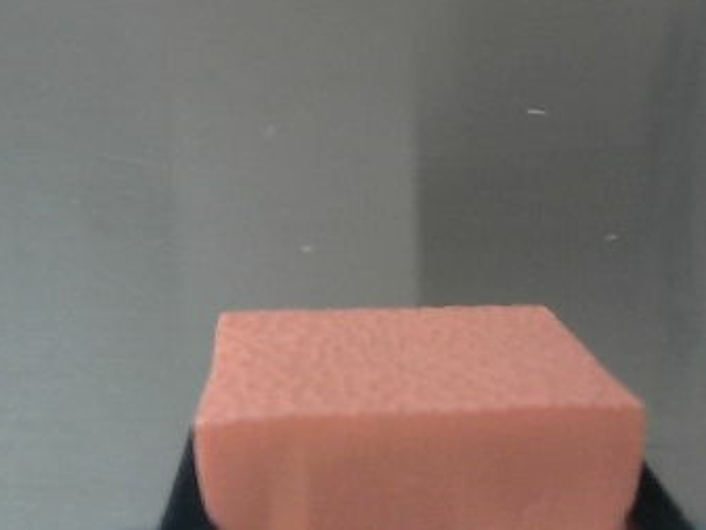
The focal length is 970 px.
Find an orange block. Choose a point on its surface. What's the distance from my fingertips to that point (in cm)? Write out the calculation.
Where the fingertips would meet: pixel (403, 473), depth ≈ 16.0 cm
Orange block: pixel (407, 464), depth ≈ 11.8 cm
Forward = object depth − fingertip depth = 11.8 − 16.0 = -4.2 cm
Right of the fingertips ≈ -0.3 cm
Down from the fingertips ≈ -1.6 cm
Straight-line distance = √(forward² + right² + down²) = √((-4.2)² + (-0.3)² + (-1.6)²) = 4.5 cm
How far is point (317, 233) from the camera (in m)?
0.262
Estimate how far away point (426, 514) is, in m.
0.119
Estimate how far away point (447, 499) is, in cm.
11.9
